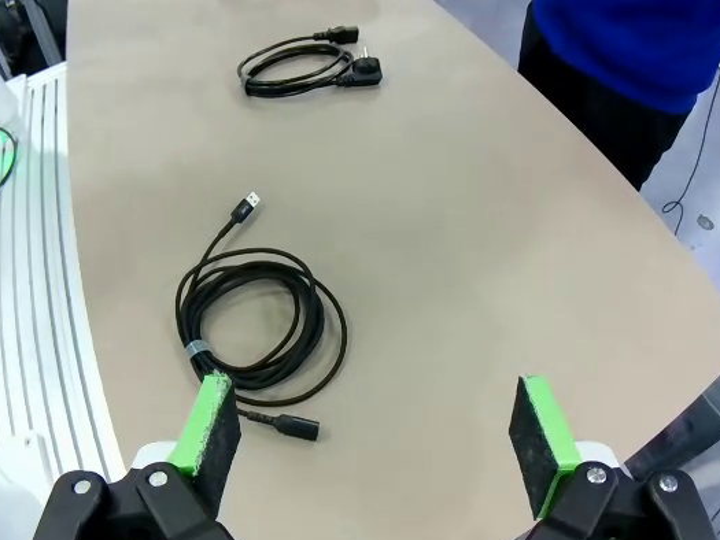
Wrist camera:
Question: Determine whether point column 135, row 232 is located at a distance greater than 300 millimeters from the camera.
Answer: yes

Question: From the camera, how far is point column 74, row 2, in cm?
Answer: 77.8 centimeters

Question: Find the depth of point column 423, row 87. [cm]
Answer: 60.2 centimeters

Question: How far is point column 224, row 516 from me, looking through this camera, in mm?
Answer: 335 millimeters

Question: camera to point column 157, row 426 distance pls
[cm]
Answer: 37.0 centimeters

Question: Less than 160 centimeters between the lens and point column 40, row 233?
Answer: yes

